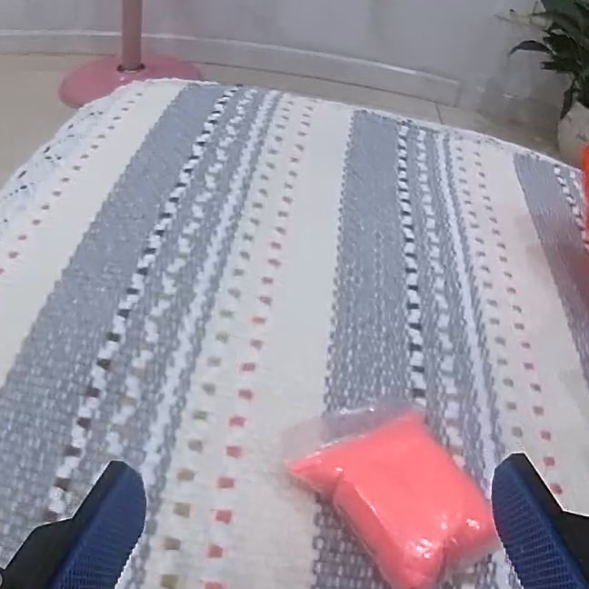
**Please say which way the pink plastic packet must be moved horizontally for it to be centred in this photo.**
Left

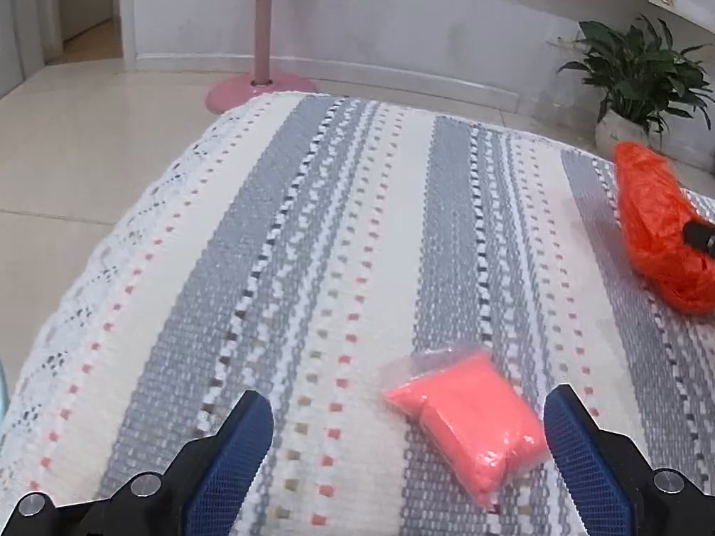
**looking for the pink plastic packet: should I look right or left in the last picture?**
Right

